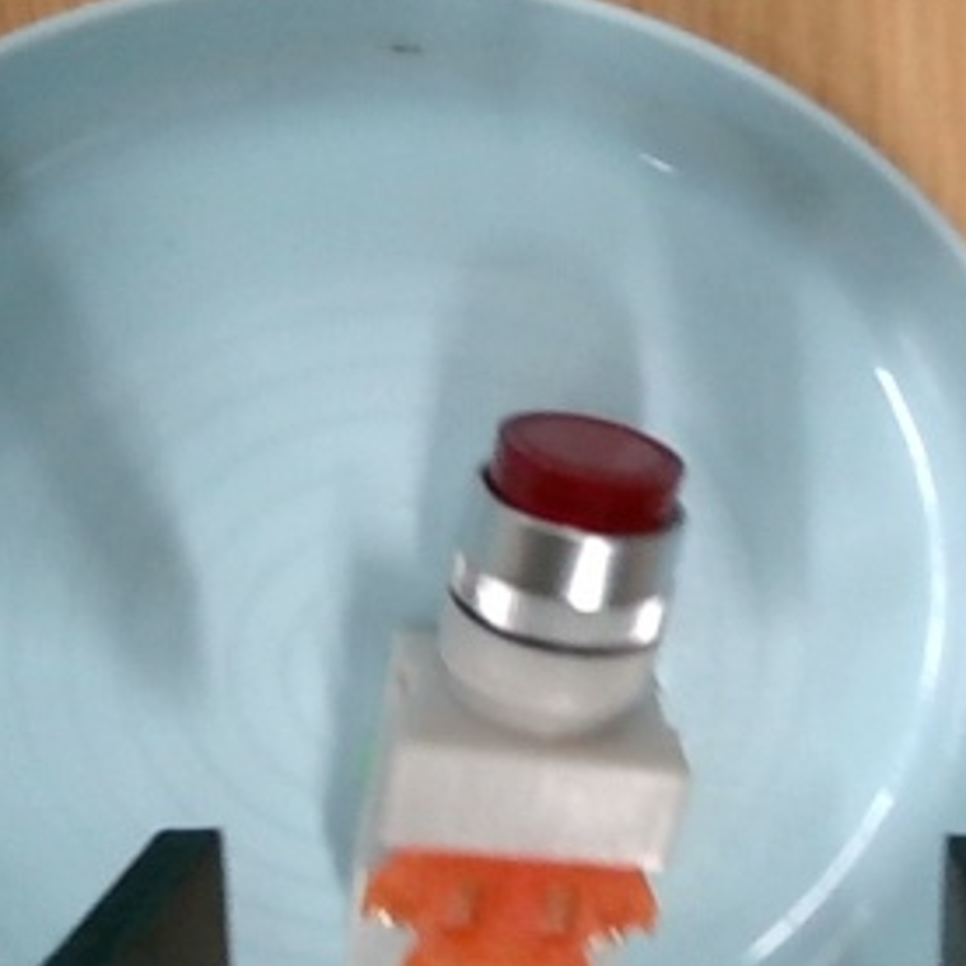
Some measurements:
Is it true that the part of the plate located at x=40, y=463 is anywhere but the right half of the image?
yes
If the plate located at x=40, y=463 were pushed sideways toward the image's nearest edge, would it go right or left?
left
